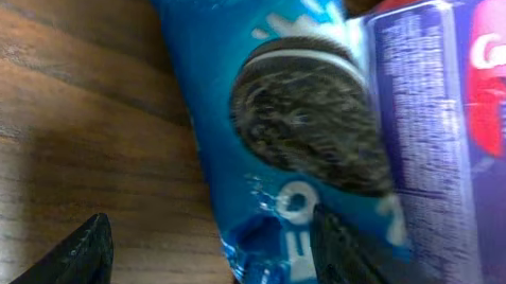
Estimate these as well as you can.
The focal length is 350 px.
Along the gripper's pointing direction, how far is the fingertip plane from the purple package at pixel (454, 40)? Estimated 0.6 in.
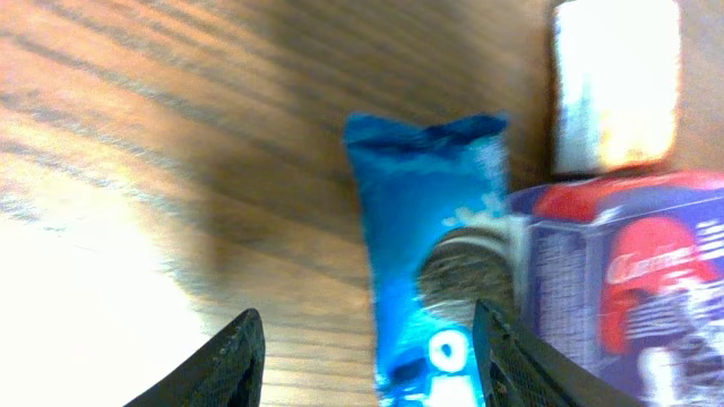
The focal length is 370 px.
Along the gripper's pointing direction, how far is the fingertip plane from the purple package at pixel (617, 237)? Estimated 1.3 in.
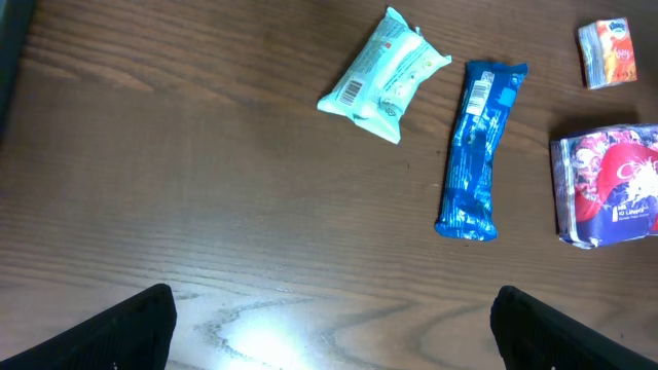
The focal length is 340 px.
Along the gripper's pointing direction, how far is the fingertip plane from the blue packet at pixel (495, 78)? Estimated 11.2 in.
